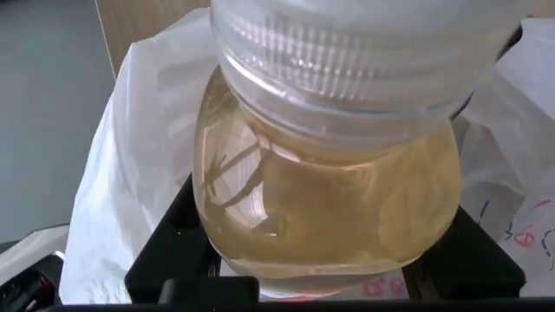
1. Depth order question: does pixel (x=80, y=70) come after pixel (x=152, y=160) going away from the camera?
Yes
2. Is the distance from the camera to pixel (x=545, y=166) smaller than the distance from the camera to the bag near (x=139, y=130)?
No
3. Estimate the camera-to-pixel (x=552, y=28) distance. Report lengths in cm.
It's 15.4 cm away.
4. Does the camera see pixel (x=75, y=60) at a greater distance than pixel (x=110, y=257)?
Yes
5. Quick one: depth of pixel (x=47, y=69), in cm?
About 104.8 cm from the camera.
